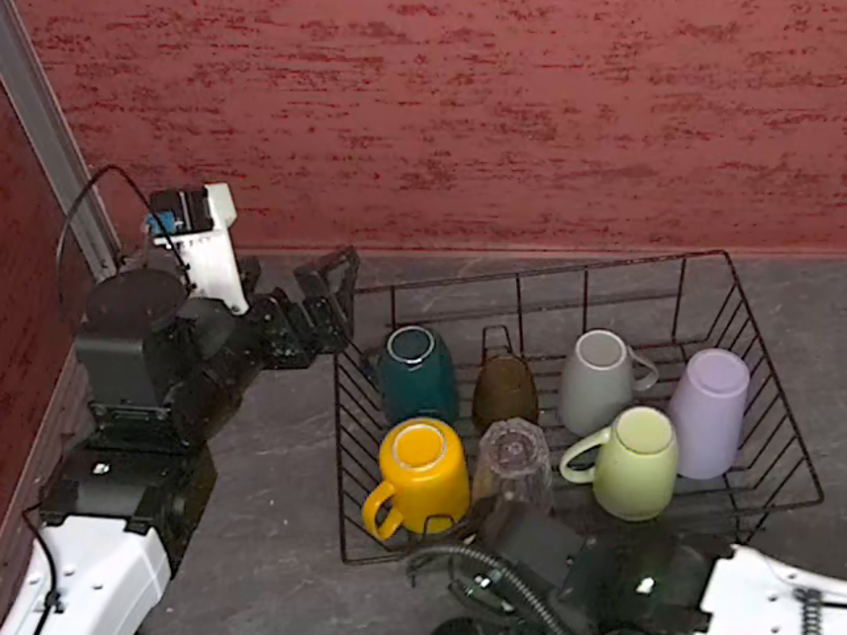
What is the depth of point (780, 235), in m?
1.26
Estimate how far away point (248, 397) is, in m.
1.09
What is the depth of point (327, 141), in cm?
112.7
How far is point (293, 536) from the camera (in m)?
0.99
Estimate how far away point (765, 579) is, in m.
0.53
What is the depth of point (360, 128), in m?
1.12
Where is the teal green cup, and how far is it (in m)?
(415, 372), 0.951 m
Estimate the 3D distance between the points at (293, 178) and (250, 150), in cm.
6.0
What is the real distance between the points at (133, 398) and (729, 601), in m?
0.36
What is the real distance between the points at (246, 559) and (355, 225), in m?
0.47
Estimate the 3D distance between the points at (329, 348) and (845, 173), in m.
0.75
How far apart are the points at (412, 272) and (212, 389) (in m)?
0.62
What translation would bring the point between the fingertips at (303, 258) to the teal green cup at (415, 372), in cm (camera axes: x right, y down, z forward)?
6.8, 9.5, 19.2
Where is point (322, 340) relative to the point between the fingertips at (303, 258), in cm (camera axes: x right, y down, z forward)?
2.8, 6.6, -6.5
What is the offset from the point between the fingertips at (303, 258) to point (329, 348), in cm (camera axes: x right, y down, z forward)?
3.3, 7.1, -6.2
